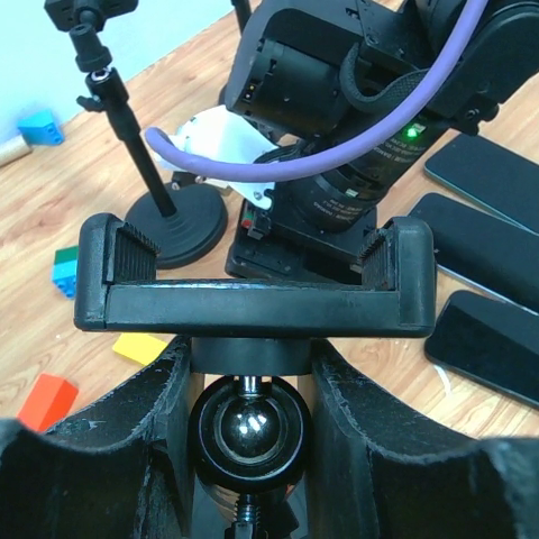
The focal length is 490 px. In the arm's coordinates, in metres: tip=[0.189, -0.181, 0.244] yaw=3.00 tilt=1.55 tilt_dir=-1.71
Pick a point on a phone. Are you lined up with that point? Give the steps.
Phone: at (521, 191)
Spot straight below the gripper: (330, 504)
Error right in the picture ≈ 0.198 m
Error up in the picture ≈ 0.254 m
Picture right, in the arm's axes = (cos(yaw), sin(yaw)) = (cos(3.00), sin(3.00)) = (-0.990, 0.141)
Picture up, in the arm's axes = (-sin(yaw), cos(yaw)) = (-0.141, -0.990)
Move = error right × picture right + error up × picture up = 0.198 × (-0.990, 0.141) + 0.254 × (-0.141, -0.990) = (-0.232, -0.224) m
Goal = tip + move = (0.189, -0.181) + (-0.232, -0.224) = (-0.043, -0.405) m
Distance to move = √((-0.232)² + (-0.224)²) = 0.322 m
Lined up (within 0.02 m)? 0.322 ≥ 0.02, so no
